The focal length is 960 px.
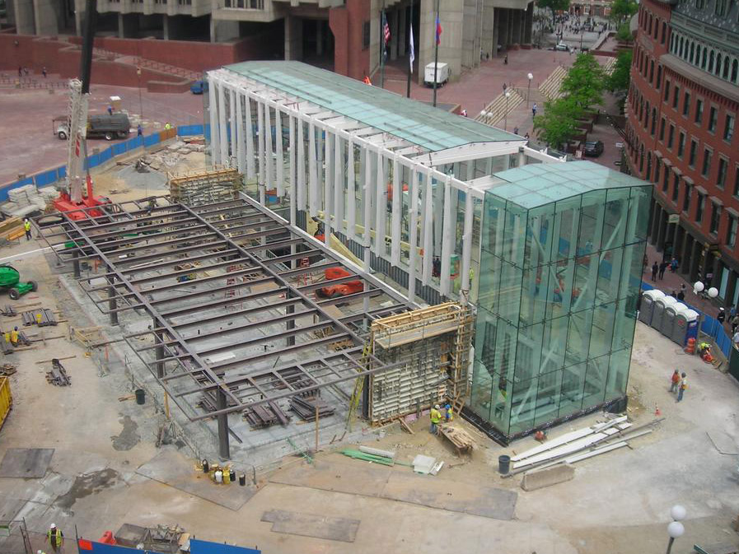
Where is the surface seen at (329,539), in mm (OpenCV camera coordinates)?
(-1476, 9604, 35039)

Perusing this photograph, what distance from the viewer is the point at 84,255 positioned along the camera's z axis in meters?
53.4

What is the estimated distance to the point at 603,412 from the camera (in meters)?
43.2

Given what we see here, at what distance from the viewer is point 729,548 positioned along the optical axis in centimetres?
3492

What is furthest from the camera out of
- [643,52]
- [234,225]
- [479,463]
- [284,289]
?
[643,52]

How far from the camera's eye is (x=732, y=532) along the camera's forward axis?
3606cm

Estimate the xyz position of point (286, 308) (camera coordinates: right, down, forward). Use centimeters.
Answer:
(-448, 168, 5154)

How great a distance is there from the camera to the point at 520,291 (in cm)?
3889

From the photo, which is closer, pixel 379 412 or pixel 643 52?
pixel 379 412

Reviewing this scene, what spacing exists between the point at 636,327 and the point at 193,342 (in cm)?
2406

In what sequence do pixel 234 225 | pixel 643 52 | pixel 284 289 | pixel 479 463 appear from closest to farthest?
pixel 479 463, pixel 284 289, pixel 234 225, pixel 643 52

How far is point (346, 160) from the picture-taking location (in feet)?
168

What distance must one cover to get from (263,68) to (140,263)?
17.2 metres

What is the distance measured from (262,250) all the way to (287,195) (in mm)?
4895

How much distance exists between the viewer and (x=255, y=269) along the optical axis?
4991 centimetres

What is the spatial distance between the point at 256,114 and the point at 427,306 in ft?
70.7

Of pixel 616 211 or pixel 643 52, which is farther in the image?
pixel 643 52

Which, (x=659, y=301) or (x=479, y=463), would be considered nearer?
(x=479, y=463)

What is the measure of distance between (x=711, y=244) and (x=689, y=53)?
13.8 m

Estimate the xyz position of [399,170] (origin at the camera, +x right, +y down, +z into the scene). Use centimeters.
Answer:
(145, -505, 4567)

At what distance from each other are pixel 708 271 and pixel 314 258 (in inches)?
955

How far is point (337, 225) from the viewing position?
51100 millimetres

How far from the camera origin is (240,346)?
138 ft
